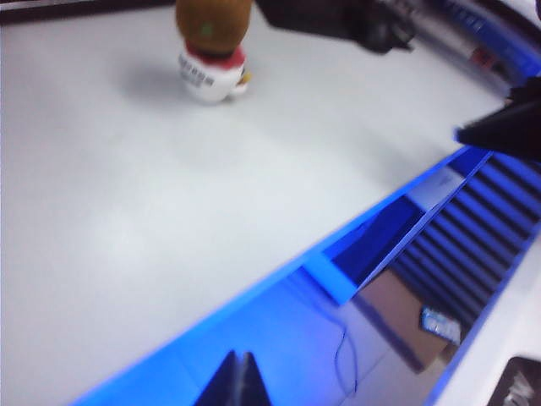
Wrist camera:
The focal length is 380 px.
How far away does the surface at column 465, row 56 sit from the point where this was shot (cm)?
62.2
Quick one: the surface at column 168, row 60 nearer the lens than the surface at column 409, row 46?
yes
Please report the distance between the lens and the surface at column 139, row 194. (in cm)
25.0
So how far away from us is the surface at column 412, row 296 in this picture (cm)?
125.9
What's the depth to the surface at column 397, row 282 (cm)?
127.6
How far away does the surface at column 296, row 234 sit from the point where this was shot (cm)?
26.9
